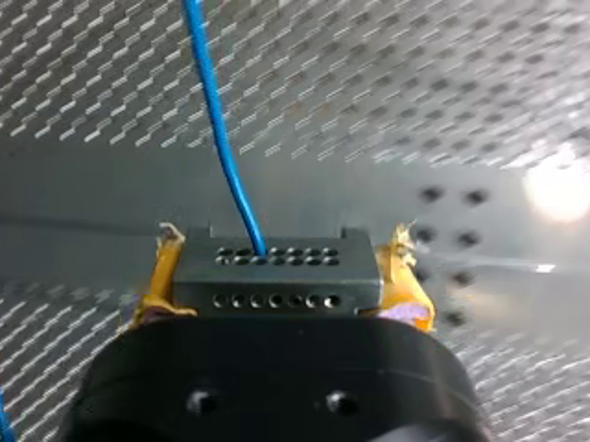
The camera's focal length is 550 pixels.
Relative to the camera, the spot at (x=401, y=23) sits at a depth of 15.3 inches.
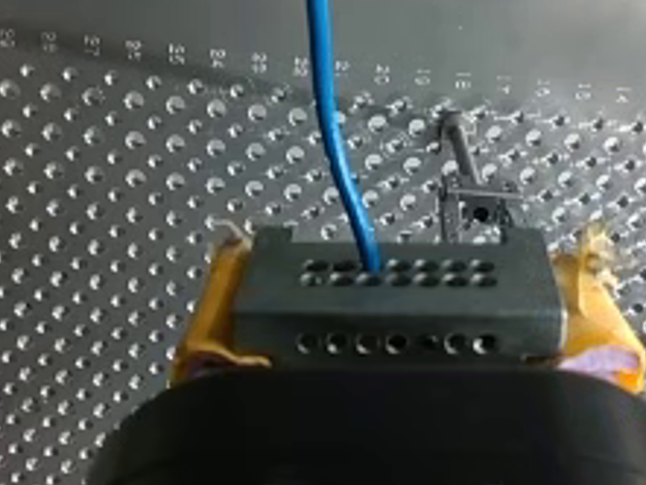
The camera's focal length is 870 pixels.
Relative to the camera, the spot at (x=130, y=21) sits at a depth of 16.8 inches.
